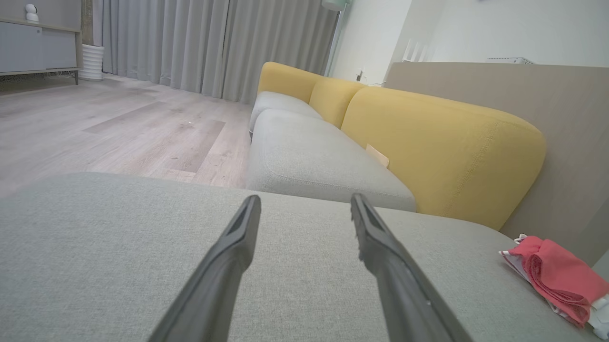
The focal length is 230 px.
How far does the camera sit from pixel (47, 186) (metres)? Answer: 0.336 m, roughly.
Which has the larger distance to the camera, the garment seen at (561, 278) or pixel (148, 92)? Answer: It's pixel (148, 92).
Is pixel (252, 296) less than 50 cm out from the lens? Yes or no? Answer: yes
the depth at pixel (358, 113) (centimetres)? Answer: About 148.0 cm.
